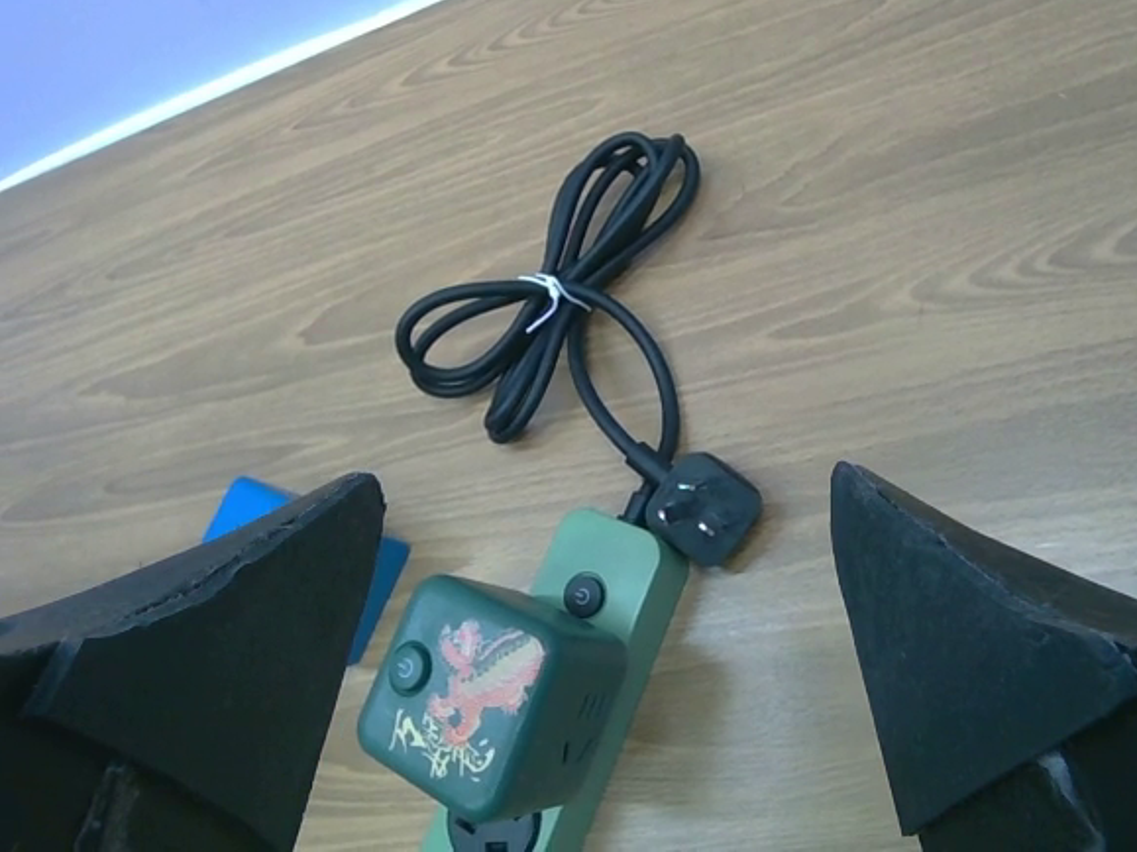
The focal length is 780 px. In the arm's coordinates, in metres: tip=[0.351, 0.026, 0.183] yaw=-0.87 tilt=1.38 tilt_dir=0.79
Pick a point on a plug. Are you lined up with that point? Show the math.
Plug: pixel (702, 509)
Where the gripper would land if lowered straight down: (795, 629)
Gap right in the picture: about -0.023 m
Gap up in the picture: about 0.039 m
Picture right, in the arm's axes = (cos(yaw), sin(yaw)) = (cos(-0.87), sin(-0.87)) = (0.645, -0.764)
Picture up, in the arm's axes = (-sin(yaw), cos(yaw)) = (0.764, 0.645)
Move = gap right * picture right + gap up * picture up = -0.023 * (0.645, -0.764) + 0.039 * (0.764, 0.645) = (0.015, 0.043) m
Target = tip + move = (0.351, 0.026) + (0.015, 0.043) = (0.366, 0.069) m
Length of the move = sqrt(0.015^2 + 0.043^2) = 0.046 m
Lined up (within 0.02 m)? 0.046 >= 0.02, so no
